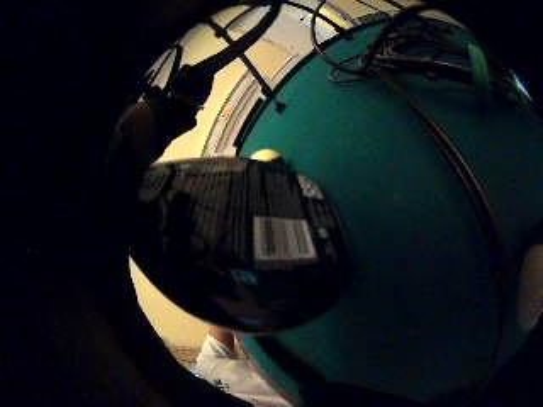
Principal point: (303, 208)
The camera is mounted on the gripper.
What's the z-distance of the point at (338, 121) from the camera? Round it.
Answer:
Roughly 14 centimetres.
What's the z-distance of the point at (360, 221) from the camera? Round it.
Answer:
Roughly 9 centimetres.
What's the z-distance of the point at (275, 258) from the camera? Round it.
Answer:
Roughly 6 centimetres.
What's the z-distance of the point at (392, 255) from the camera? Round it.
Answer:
Roughly 7 centimetres.
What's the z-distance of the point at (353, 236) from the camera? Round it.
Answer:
Roughly 10 centimetres.
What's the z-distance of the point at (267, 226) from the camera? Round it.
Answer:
Roughly 7 centimetres.
